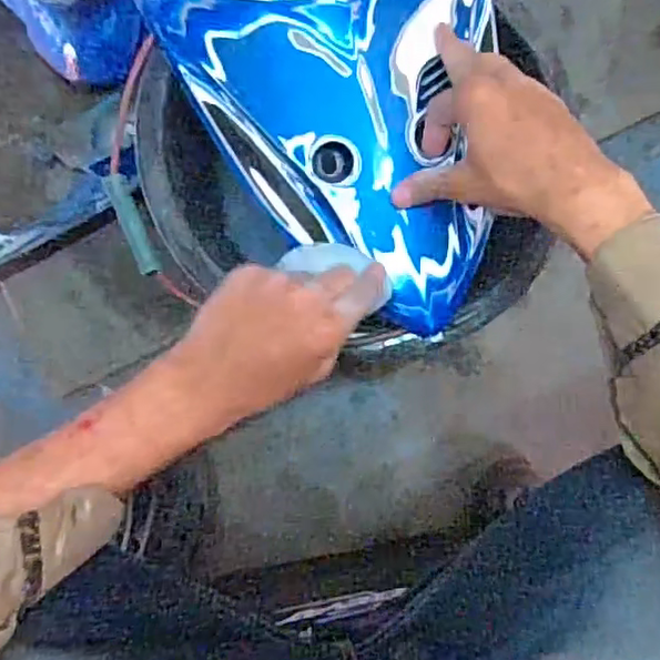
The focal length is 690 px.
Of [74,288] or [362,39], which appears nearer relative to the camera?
[362,39]

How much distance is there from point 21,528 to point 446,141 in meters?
0.342

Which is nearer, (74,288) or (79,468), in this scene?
(79,468)

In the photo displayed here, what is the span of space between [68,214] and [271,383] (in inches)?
14.76

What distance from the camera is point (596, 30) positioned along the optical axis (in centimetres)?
77.4

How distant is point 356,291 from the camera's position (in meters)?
0.439

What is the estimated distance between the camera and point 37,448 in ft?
1.225

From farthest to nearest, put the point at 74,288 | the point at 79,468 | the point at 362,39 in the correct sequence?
the point at 74,288 > the point at 362,39 > the point at 79,468

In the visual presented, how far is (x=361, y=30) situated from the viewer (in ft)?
1.521

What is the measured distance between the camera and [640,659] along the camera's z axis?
15.13 inches

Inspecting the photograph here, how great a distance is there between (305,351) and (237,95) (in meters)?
0.198

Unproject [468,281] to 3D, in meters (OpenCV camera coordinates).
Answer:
(0.103, -0.036, 0.491)

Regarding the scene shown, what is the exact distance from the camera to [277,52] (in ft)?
1.566

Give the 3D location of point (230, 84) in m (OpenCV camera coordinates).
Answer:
(-0.067, -0.173, 0.488)

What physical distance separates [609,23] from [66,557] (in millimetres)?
780

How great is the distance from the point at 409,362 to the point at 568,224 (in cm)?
41.7

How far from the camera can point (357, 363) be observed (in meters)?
0.763

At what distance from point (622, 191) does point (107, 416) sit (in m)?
0.306

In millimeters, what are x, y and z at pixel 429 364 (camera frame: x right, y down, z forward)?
(116, 37, 764)

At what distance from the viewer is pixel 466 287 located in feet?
1.611

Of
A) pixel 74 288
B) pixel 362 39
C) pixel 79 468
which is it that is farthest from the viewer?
pixel 74 288

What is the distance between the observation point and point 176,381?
0.407 meters
